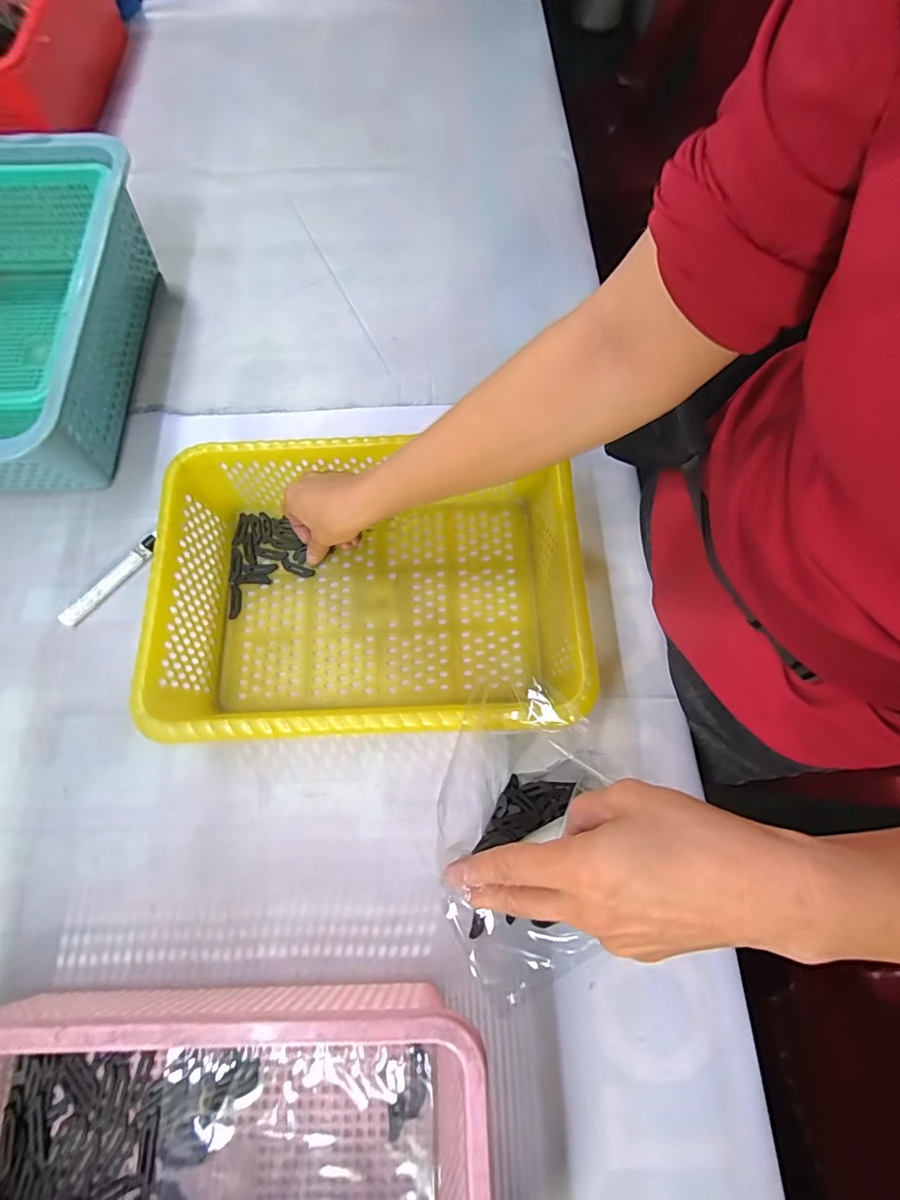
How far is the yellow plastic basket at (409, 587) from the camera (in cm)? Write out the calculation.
Edge pixels: (146, 596), (585, 578)
Actual size parallel to the image plane ≈ 39.1 cm
Size in pixels = √((585 - 146)² + (596 - 578)²) = 439 px
Focal length ≈ 480 px
Distance from the camera = focal length × actual size / size in pixels = 480 × 39.1 / 439 = 42.8 cm
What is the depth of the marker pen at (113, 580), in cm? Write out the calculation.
Edge pixels: (61, 625), (156, 538)
Actual size parallel to the image plane ≈ 12.7 cm
Size in pixels = √((156 - 61)² + (625 - 538)²) = 129 px
Distance from the camera = focal length × actual size / size in pixels = 480 × 12.7 / 129 = 47.3 cm
